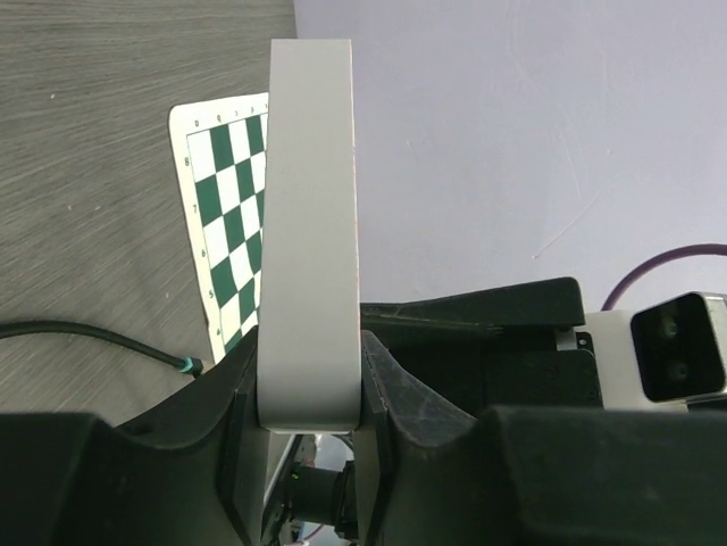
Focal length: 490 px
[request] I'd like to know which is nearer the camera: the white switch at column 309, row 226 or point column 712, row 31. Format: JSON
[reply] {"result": "white switch at column 309, row 226"}
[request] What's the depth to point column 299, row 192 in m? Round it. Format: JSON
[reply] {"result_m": 0.12}
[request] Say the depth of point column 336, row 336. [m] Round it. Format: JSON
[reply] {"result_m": 0.11}
